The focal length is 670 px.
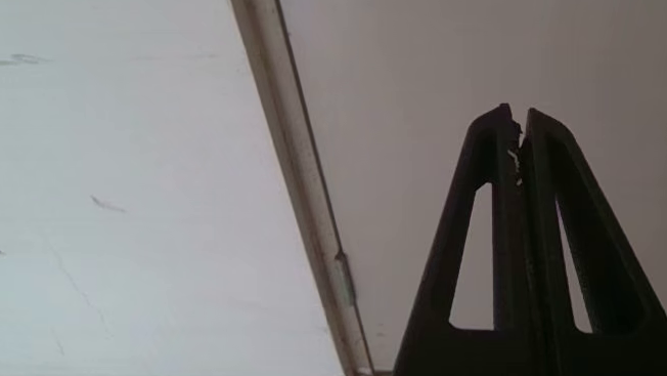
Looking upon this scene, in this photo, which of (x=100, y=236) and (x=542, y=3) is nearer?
(x=542, y=3)

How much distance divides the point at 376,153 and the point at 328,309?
0.400m

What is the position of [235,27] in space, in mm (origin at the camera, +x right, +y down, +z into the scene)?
(-122, -210, 894)

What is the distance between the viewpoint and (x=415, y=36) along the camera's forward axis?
91.1cm

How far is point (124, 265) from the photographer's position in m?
1.343

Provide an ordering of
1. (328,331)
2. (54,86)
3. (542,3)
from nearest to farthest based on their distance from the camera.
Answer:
(542,3) < (54,86) < (328,331)

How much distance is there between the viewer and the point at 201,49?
967 millimetres

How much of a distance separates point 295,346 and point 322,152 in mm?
523

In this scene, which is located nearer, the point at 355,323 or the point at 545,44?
the point at 545,44

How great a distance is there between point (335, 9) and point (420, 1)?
0.390 feet

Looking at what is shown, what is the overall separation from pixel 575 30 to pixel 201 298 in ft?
2.900

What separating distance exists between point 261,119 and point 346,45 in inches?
6.63

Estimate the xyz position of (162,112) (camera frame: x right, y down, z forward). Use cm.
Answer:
(-25.1, -11.6, 106.3)

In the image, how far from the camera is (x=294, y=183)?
3.726 feet

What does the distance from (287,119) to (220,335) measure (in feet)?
1.934

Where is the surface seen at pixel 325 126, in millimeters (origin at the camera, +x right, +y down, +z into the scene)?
(-7, -97, 1058)

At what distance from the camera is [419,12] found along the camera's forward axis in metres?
0.884

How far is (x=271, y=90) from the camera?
101.5 cm

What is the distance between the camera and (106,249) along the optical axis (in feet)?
4.327

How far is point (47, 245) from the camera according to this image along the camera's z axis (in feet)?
4.430

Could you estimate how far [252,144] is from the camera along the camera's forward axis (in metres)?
1.066

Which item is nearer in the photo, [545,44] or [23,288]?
[545,44]

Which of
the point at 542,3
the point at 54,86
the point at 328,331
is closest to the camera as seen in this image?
the point at 542,3
